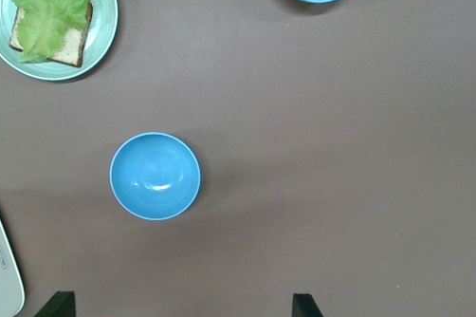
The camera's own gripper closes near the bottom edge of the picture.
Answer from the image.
Would the gripper still be short of the blue bowl at pixel column 154, row 173 after advancing 0.2 meters in the direction it points?
a) Yes b) No
Answer: a
Give the horizontal offset in the image from the fingertips to the blue bowl at pixel column 154, row 173.
a) 0.079 meters to the right b) 0.079 meters to the left
Answer: b
The blue bowl at pixel column 154, row 173 relative to the end effector axis, up/down, as seen from the wrist camera, in m?
Answer: 0.007 meters up
